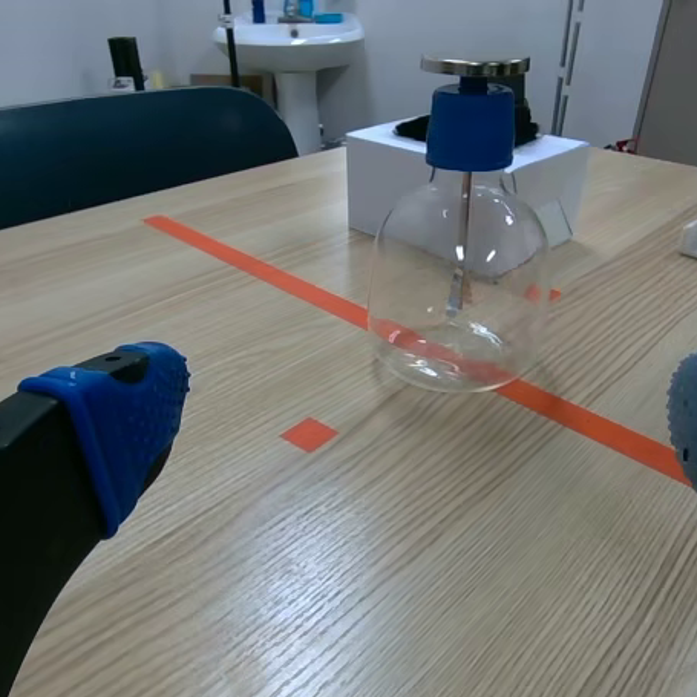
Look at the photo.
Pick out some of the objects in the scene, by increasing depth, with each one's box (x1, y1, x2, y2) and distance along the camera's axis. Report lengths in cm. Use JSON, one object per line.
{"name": "clear glass flask", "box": [368, 61, 548, 392], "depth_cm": 27.5}
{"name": "white box", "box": [346, 123, 588, 247], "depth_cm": 43.1}
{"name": "black cloth", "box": [395, 104, 539, 147], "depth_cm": 44.7}
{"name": "white sink", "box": [213, 12, 363, 155], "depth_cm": 210.5}

